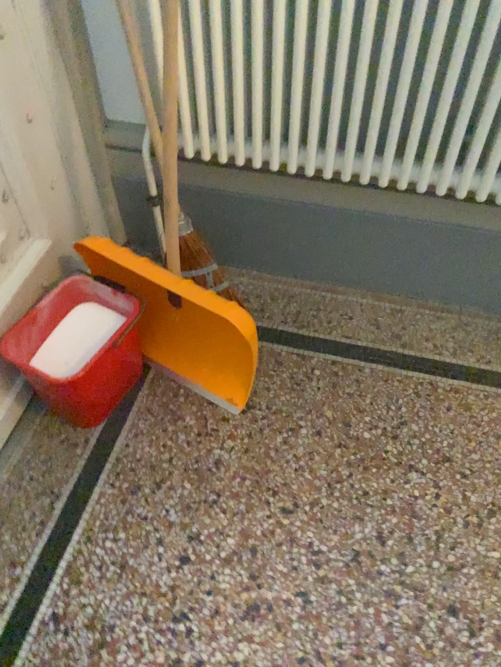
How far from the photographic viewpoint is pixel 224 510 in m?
1.30

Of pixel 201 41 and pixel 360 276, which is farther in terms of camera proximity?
pixel 360 276

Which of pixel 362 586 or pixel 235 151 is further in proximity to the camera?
pixel 235 151

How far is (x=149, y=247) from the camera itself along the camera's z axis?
1.84 m

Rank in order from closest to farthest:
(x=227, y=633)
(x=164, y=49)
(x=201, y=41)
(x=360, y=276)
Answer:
(x=164, y=49) → (x=227, y=633) → (x=201, y=41) → (x=360, y=276)

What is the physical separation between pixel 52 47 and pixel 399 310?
1175 millimetres

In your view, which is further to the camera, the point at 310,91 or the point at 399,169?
the point at 399,169

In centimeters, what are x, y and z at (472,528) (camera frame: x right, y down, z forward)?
(50, 46, 125)

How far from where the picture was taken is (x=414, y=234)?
4.99 feet

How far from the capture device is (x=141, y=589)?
3.91 ft

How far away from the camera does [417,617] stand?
1140 mm

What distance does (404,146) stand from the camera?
1.30 m

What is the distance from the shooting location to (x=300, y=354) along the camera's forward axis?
158 cm

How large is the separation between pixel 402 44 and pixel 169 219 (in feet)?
2.09

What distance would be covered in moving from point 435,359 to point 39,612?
3.81ft

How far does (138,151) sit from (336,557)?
1.20 meters

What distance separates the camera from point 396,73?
119 centimetres

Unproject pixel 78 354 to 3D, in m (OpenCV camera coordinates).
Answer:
(-0.43, 0.07, 1.39)

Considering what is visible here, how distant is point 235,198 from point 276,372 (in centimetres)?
52

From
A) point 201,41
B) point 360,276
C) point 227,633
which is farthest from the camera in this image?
point 360,276

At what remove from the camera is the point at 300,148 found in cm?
137

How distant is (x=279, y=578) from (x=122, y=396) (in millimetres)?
629

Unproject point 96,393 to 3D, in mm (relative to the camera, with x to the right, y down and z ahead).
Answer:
(-375, 164, 1356)
